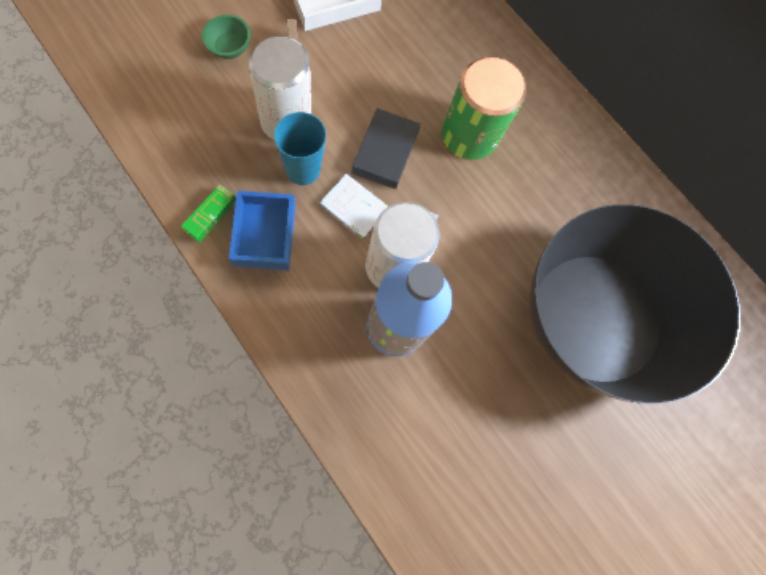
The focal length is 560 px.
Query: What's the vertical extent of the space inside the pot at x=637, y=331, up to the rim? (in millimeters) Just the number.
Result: 89
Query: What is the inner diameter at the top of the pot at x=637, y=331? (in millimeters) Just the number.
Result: 208
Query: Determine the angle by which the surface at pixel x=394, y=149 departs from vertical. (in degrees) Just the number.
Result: 90
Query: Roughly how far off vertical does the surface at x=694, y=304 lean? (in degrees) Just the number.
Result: 20
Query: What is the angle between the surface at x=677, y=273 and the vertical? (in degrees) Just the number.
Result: 21
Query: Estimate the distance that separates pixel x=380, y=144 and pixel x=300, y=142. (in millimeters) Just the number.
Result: 99
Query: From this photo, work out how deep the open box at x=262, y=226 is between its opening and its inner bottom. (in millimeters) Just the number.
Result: 24
